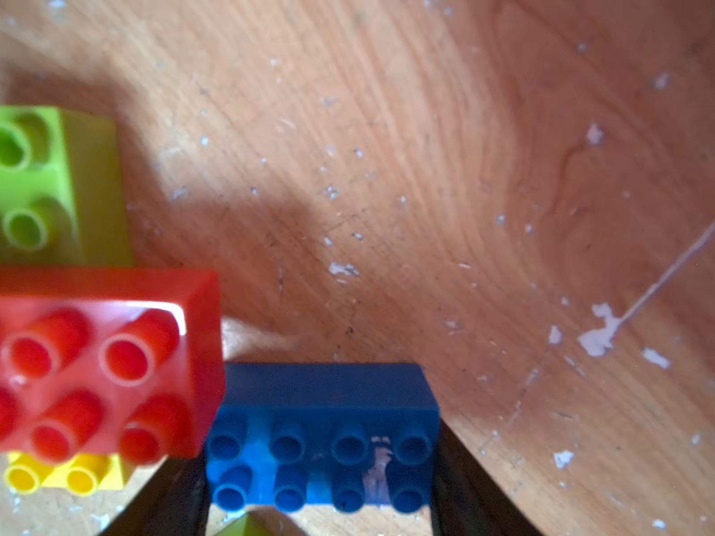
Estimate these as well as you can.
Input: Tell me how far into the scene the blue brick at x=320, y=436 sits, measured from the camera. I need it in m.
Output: Roughly 0.079 meters.
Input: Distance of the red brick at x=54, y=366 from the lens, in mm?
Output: Roughly 45 millimeters.
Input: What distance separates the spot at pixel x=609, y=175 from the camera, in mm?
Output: Roughly 92 millimeters.
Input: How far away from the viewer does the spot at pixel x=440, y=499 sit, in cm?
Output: Roughly 6.9 centimeters.
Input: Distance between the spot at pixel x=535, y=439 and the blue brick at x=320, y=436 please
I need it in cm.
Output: Roughly 8.1 centimeters.
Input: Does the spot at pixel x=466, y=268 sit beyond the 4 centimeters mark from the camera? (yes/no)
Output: Yes.
